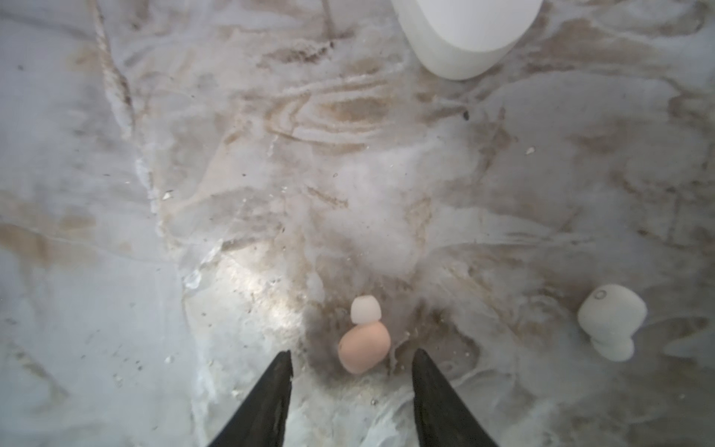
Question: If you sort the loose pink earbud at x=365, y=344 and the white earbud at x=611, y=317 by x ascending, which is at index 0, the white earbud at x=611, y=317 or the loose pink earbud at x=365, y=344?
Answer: The loose pink earbud.

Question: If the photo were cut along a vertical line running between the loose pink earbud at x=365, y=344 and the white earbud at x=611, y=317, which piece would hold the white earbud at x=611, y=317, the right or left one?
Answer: Right.

